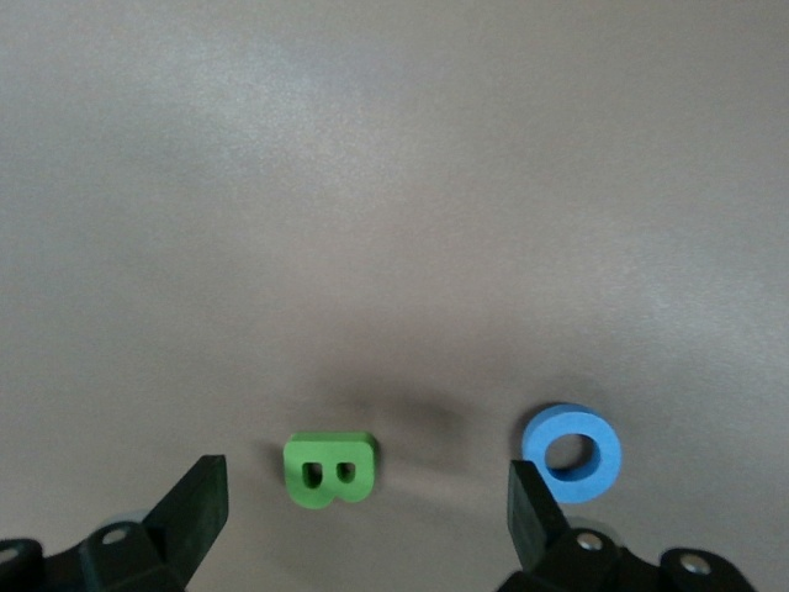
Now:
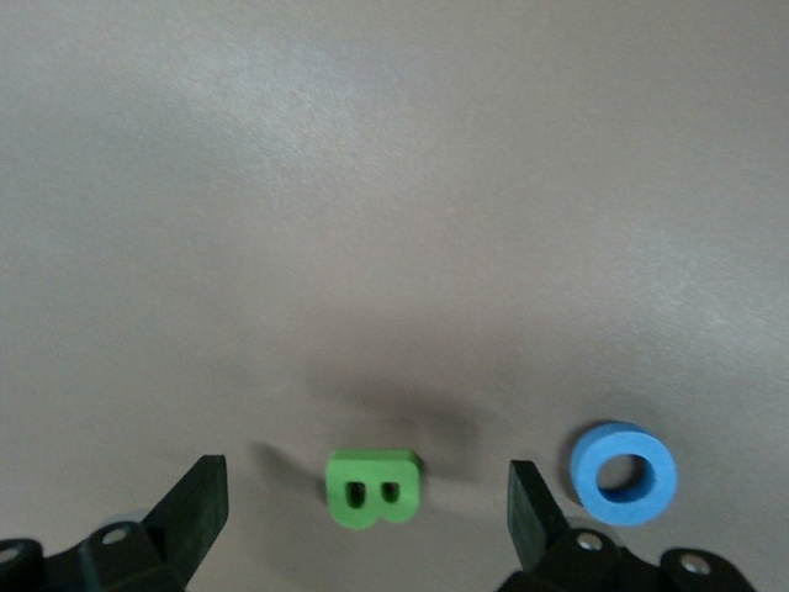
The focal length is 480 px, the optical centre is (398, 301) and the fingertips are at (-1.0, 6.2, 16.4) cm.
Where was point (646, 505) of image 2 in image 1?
[593, 482]
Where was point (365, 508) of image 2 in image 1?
[322, 488]
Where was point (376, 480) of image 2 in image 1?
[332, 461]
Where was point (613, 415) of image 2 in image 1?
[561, 396]
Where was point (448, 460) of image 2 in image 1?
[405, 442]
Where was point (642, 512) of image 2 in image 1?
[589, 490]
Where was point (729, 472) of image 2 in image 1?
[672, 451]
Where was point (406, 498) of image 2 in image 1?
[361, 478]
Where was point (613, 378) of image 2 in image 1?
[563, 361]
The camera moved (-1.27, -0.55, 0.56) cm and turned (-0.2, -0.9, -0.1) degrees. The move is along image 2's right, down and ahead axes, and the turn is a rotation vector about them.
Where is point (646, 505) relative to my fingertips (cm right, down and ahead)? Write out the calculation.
In image 1: (593, 482)
Lens distortion: small
Without the rotation = (593, 482) rotated by (0.2, 0.9, 0.1) degrees = (601, 482)
Disparity in x = 601 - 646 = -45 px
Pixels from centre = 601 - 398 = 203 px
Depth = (focal length * move right - pixels from centre * move ahead) / disparity = (480 * (-1.27) - 203 * 0.56) / (-45) = (-609.6 - 113.68) / (-45) = -723.28 / (-45) = 16.1 cm
Right of the camera = (x - centre x) * depth / focal length = (646 - 398) * 16.1 / 480 = 8.3 cm
Down from the camera = (y - centre y) * depth / focal length = (505 - 301) * 16.1 / 480 = 6.8 cm
From the fingertips = (right, down, depth) - fingertips = (8.3, 6.8, 16.1) - (-1.0, 6.2, 16.4) = (9.3, 0.6, -0.3) cm
Would the fingertips close on that exact spot? no
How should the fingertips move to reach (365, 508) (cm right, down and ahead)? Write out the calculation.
In image 1: (322, 488)
Lens distortion: small
Without the rotation = (322, 488) rotated by (0.2, 0.9, 0.1) degrees = (329, 486)
Disparity in x = 329 - 365 = -36 px
Pixels from centre = 329 - 398 = -69 px
Depth = (focal length * move right - pixels from centre * move ahead) / disparity = (480 * (-1.27) - (-69) * 0.56) / (-36) = (-609.6 - (-38.64)) / (-36) = -570.96 / (-36) = 15.9 cm
Right of the camera = (x - centre x) * depth / focal length = (365 - 398) * 15.9 / 480 = -1.1 cm
Down from the camera = (y - centre y) * depth / focal length = (508 - 301) * 15.9 / 480 = 6.9 cm
From the fingertips = (right, down, depth) - fingertips = (-1.1, 6.9, 15.9) - (-1.0, 6.2, 16.4) = (-0.1, 0.7, -0.5) cm
Would the fingertips close on that exact spot? yes
